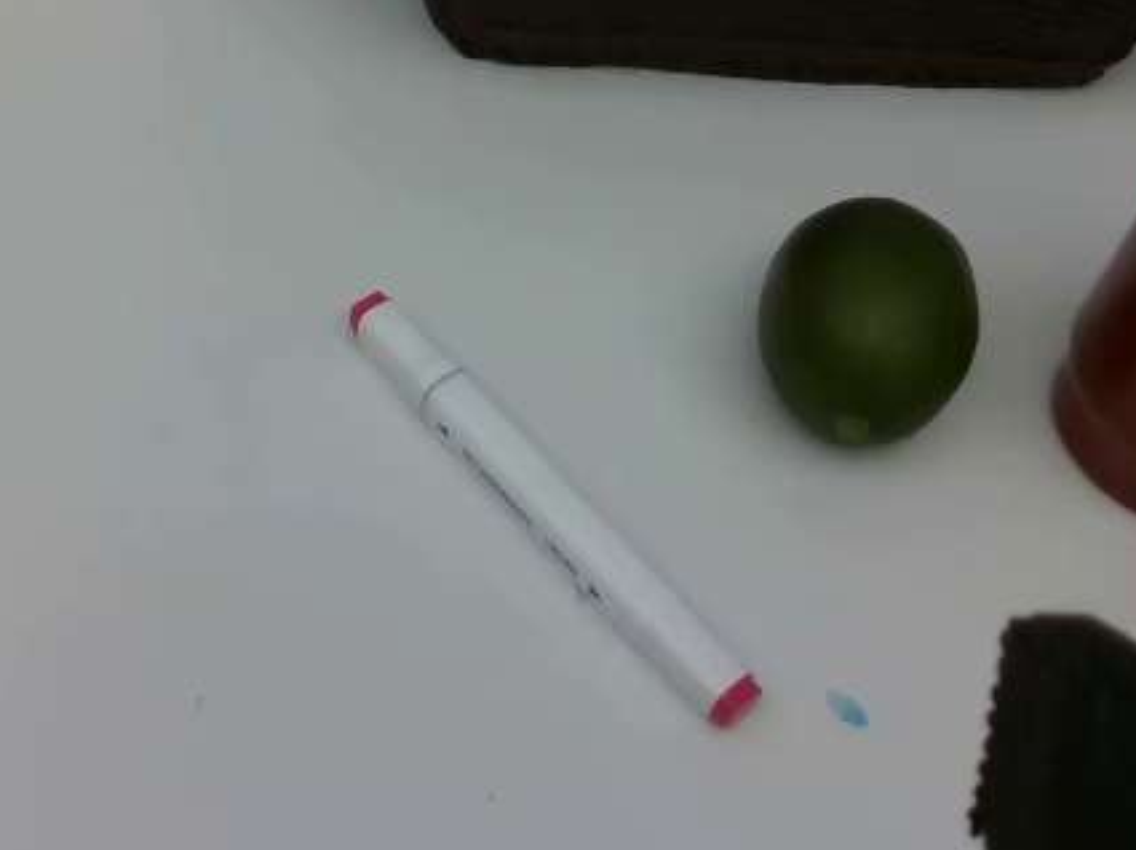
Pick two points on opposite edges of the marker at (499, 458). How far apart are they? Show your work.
Physical span ≈ 15.8 cm
Edge pixels: (354, 305), (742, 715)
Span in pixels = sqrt((742 - 354)^2 + (715 - 305)^2) = 564 px
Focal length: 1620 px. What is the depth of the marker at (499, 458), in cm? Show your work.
Distance from the camera = focal length * physical span / span in pixels = 1620 * 15.8 / 564 = 45.4 cm
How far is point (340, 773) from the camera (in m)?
0.402
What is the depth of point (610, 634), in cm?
43.4
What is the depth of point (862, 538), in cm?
46.3
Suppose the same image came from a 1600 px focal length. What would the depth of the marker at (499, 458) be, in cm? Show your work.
Distance from the camera = focal length * physical span / span in pixels = 1600 * 15.8 / 564 = 44.8 cm
